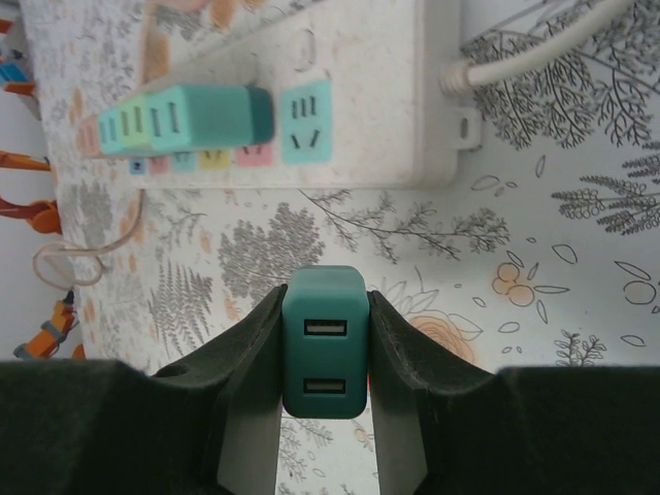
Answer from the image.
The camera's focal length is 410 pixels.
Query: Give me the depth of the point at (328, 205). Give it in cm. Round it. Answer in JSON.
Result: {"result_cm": 22}
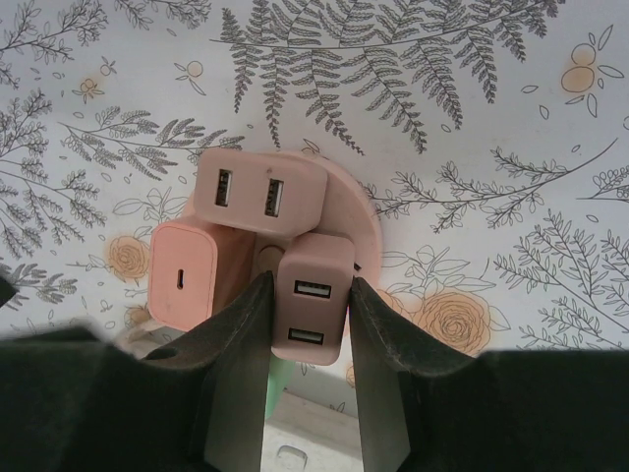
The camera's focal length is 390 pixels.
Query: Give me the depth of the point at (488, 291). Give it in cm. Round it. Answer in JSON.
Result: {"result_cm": 20}
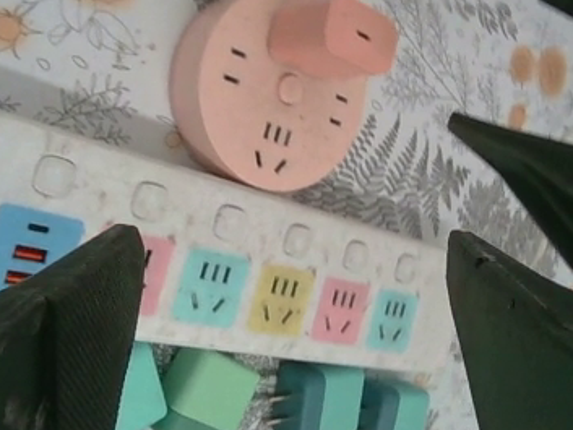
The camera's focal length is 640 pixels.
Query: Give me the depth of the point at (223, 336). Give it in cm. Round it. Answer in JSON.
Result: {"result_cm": 31}
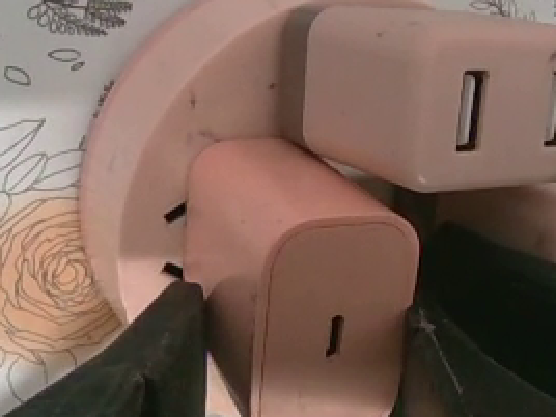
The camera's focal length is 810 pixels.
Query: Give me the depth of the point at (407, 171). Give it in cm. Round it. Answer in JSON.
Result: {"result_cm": 12}
